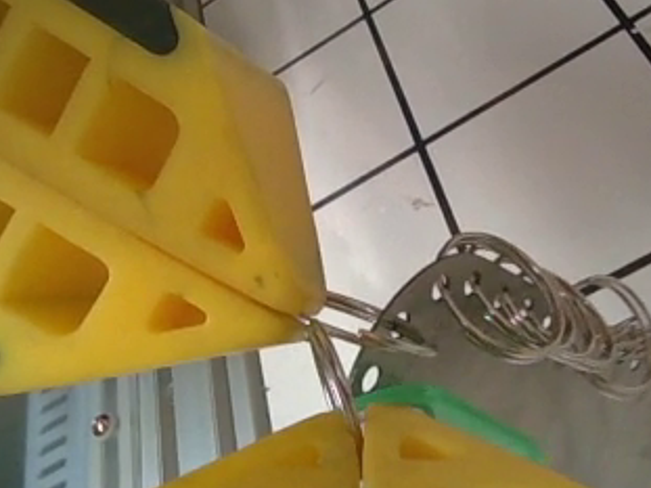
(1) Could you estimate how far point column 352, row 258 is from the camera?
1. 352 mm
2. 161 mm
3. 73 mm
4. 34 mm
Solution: 1.
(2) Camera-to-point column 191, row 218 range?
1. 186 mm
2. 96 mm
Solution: 2.
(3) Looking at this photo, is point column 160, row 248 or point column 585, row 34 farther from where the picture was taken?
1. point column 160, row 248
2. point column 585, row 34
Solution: 2.
